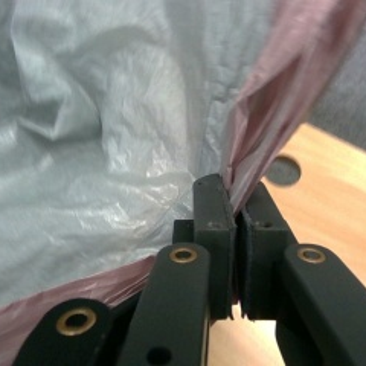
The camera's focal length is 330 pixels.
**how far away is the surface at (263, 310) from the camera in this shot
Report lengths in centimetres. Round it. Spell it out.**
Eight centimetres.

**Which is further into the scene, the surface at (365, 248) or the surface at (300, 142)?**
The surface at (300, 142).

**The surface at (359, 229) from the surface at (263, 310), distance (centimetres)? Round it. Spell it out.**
Thirty-six centimetres.

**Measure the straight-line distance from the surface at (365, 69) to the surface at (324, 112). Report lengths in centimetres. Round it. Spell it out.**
Twenty-nine centimetres.

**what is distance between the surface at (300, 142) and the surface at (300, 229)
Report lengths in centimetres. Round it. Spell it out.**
Thirteen centimetres.

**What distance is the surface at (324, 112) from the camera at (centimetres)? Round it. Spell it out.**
One hundred twenty-three centimetres.

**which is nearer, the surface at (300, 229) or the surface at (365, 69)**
The surface at (300, 229).

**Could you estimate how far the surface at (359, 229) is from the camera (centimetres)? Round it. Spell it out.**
Thirty-nine centimetres.

